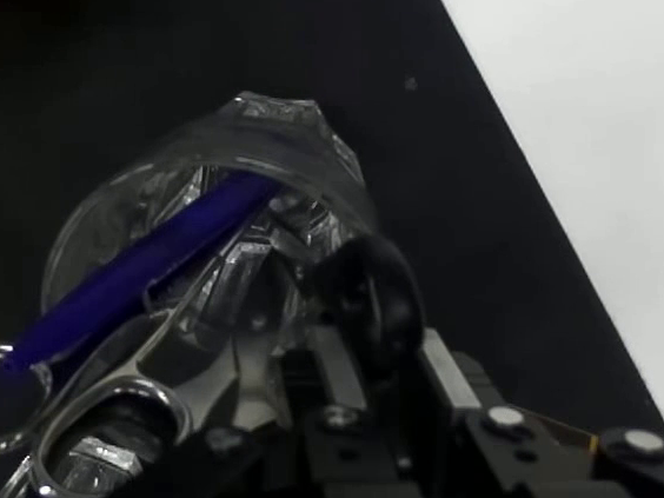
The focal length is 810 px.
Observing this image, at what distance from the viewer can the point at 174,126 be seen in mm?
276

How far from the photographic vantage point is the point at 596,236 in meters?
0.288

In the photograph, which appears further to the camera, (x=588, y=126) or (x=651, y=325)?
(x=651, y=325)

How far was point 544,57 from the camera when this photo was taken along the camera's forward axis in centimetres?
26.7

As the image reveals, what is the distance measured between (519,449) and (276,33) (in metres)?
0.179

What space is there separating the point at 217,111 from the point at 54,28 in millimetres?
61

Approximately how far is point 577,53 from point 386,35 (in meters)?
0.059

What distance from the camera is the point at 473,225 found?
0.942ft

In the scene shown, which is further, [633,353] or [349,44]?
[633,353]

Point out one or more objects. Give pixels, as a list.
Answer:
- scissors (205, 373)

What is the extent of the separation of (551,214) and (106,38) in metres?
0.161

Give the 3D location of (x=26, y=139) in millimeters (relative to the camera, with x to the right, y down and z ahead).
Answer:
(-110, -39, 278)

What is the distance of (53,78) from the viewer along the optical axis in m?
0.270

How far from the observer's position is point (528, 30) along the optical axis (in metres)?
0.264

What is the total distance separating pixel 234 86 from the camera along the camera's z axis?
271mm

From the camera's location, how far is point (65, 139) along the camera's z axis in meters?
0.278

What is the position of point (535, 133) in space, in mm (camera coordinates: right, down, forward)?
(64, -37, 276)
